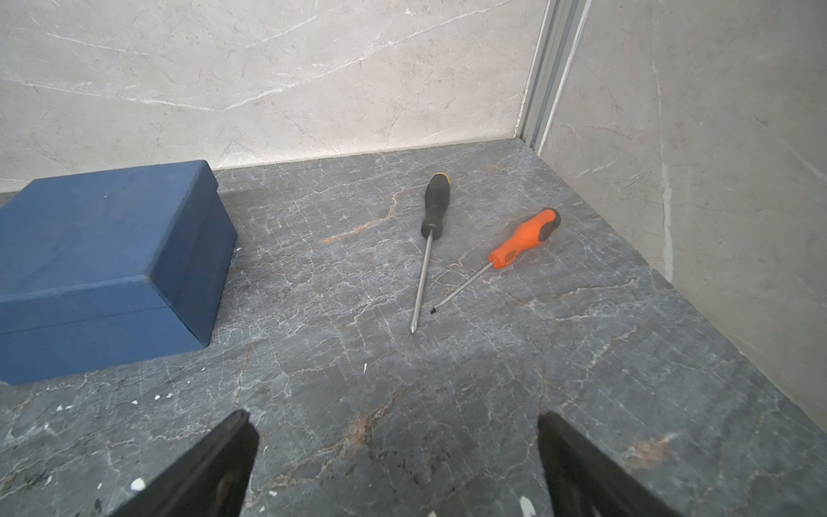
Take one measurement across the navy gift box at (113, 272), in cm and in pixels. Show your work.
Physical size ≈ 14.7 cm
Endpoints: (101, 171), (125, 363)
Apparent size = √((125 - 101)² + (363 - 171)²) = 193 px
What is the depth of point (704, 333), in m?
0.21
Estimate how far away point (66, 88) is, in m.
0.34
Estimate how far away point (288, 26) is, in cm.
34.1
